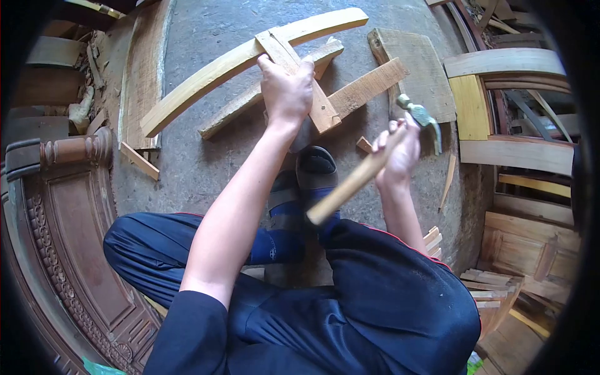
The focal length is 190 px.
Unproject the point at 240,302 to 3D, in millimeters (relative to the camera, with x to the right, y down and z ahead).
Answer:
(-108, 221, 316)

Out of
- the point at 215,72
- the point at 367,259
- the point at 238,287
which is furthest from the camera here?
the point at 238,287

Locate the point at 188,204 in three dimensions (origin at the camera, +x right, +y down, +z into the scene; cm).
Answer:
(-32.7, 4.9, 52.3)

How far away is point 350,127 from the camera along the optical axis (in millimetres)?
526

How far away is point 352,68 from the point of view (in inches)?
19.63

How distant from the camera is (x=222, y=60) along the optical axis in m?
0.261

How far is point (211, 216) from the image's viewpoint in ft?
0.717

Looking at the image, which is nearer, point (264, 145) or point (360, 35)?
point (264, 145)

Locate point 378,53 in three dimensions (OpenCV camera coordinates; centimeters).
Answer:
(27.4, -44.6, 47.8)

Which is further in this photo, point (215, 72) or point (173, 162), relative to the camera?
point (173, 162)

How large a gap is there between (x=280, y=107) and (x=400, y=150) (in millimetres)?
192

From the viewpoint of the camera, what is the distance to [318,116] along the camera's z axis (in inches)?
10.71

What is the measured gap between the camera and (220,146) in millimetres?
507

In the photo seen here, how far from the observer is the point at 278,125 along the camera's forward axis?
9.58 inches

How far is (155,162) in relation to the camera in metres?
0.486

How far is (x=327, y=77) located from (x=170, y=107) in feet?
1.419

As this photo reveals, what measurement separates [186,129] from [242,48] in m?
0.329

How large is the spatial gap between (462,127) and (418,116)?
54.5 cm

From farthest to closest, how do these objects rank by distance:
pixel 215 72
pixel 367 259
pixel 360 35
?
pixel 360 35, pixel 215 72, pixel 367 259

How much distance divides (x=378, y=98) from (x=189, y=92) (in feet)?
1.714

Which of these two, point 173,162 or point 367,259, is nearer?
point 367,259

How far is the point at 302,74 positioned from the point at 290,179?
27.6 cm

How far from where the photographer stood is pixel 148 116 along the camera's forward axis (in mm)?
261
